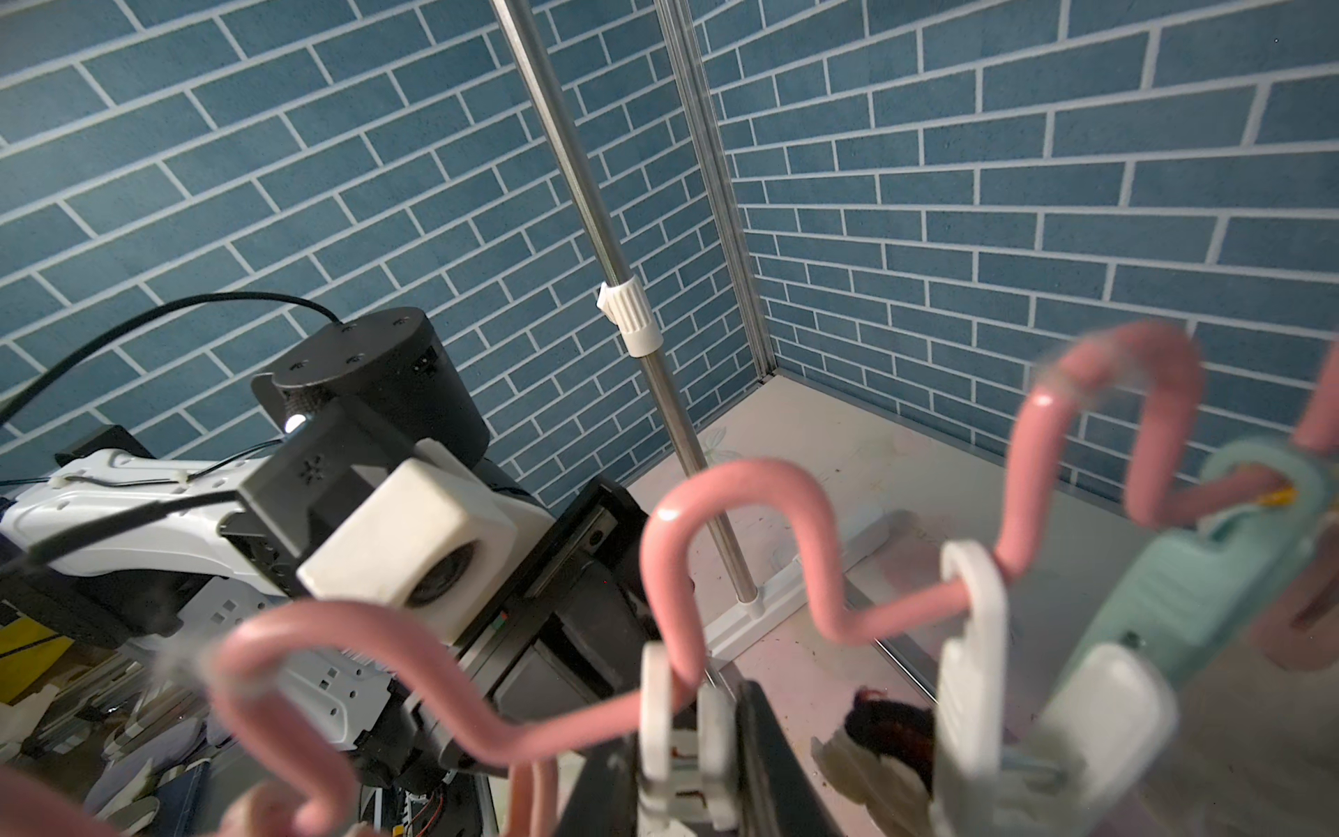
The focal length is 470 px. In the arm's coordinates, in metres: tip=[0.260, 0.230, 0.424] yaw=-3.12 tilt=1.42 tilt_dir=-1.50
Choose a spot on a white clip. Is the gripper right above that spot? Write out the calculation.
White clip: at (625, 303)
Where the gripper would land: (679, 701)
Offset right in the image ≈ -0.047 m
Offset up in the image ≈ 0.276 m
Image right, in the arm's axes = (cos(yaw), sin(yaw)) = (cos(-3.12), sin(-3.12)) = (-1.000, -0.022)
Image up, in the arm's axes = (-sin(yaw), cos(yaw)) = (0.022, -1.000)
Move = offset right * image right + offset up * image up = -0.047 * (-1.000, -0.022) + 0.276 * (0.022, -1.000) = (0.053, -0.275) m
Goal = tip + move = (0.260, 0.230) + (0.053, -0.275) = (0.313, -0.045) m
Length of the move = sqrt(0.053^2 + (-0.275)^2) = 0.280 m
Lined up (within 0.02 m)? 0.280 >= 0.02, so no
